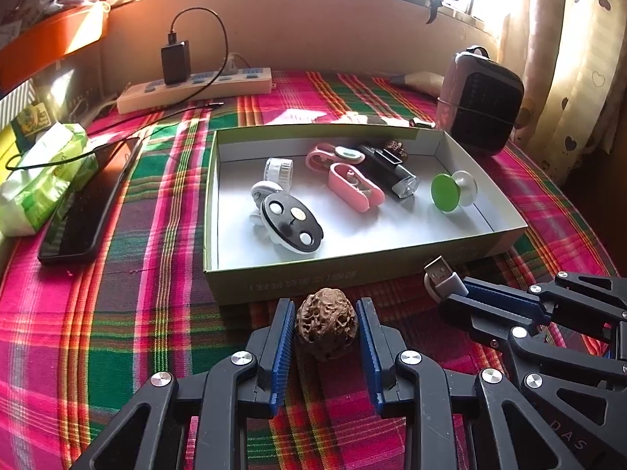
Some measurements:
> If something moved straight from the lens to each object at the same pace, which trip, to the wrinkled brown walnut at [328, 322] or the pink clip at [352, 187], would be slower?
[1] the wrinkled brown walnut
[2] the pink clip
[2]
> Measuring in pixels up from the bottom edge of the photo, is the wrinkled brown walnut at a greater height than the pink clip?
[1] yes
[2] no
[2]
> With view-space z negative in front of the camera, would the pink clip or the wrinkled brown walnut have a z of smaller magnitude? Choose the pink clip or the wrinkled brown walnut.
[1] the wrinkled brown walnut
[2] the pink clip
[1]
